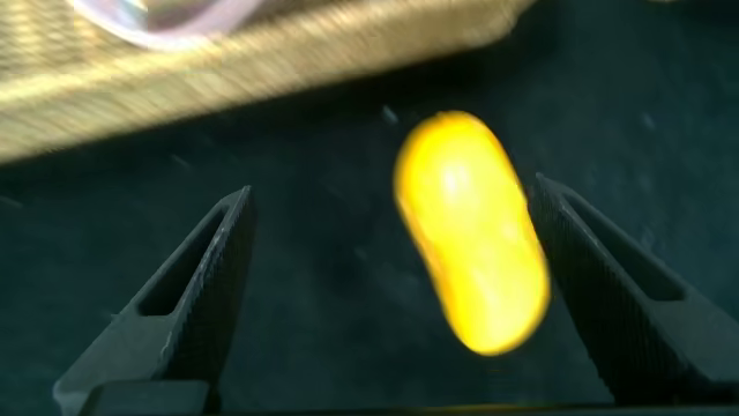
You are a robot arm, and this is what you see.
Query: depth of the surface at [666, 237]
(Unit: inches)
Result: About 9.0 inches
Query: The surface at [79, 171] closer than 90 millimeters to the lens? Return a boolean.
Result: False
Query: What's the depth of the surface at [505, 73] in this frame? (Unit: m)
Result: About 0.215 meters
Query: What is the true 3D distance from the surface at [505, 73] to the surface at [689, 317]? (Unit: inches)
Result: About 6.9 inches
